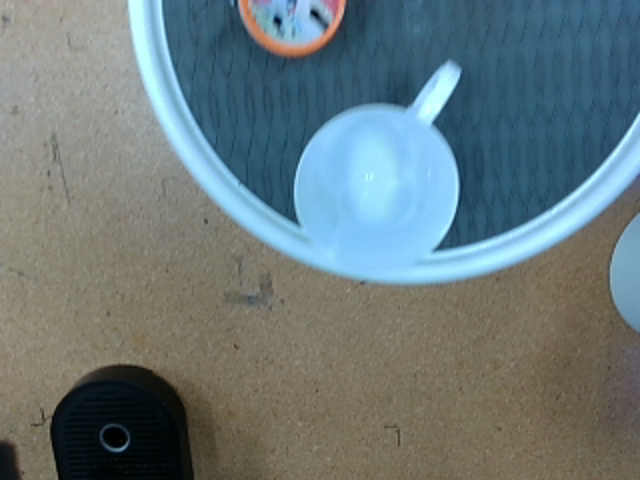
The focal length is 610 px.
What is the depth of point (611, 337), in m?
0.560
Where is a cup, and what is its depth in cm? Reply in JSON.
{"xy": [377, 191], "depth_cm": 33.3}
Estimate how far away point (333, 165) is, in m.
0.281
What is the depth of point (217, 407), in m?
0.585
